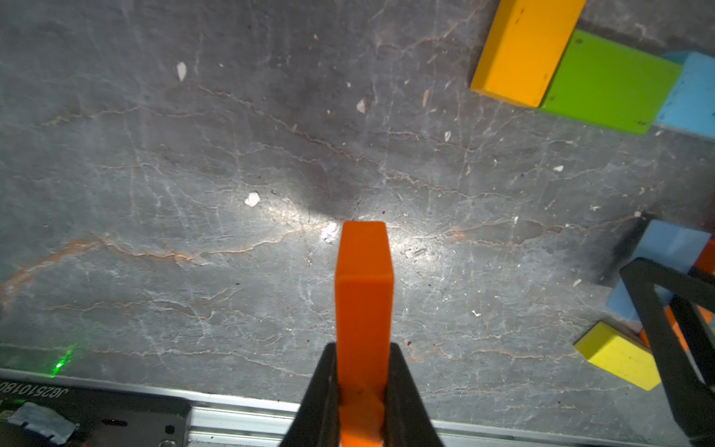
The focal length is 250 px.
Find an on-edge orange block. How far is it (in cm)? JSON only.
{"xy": [532, 27], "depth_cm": 10.2}
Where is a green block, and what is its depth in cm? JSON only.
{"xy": [612, 82], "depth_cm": 11.3}
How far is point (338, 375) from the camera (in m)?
0.07
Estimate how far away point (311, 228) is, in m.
0.14
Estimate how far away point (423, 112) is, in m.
0.12
